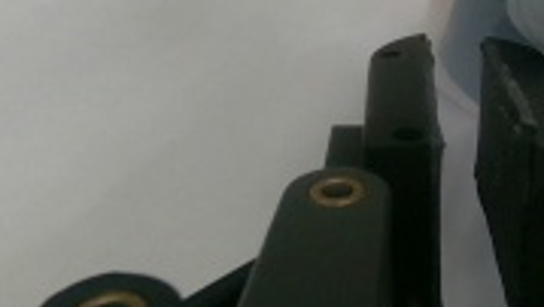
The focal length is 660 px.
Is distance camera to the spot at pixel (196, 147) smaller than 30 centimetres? Yes
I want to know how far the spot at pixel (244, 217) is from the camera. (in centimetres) The camera is 12.8 centimetres from the spot at pixel (244, 217).
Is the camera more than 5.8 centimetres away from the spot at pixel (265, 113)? Yes
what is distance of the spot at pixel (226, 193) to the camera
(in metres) It's roughly 0.130 metres from the lens.
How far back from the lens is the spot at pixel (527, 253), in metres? 0.080 metres from the camera.
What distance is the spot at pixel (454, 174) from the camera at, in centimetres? 12.2 centimetres.
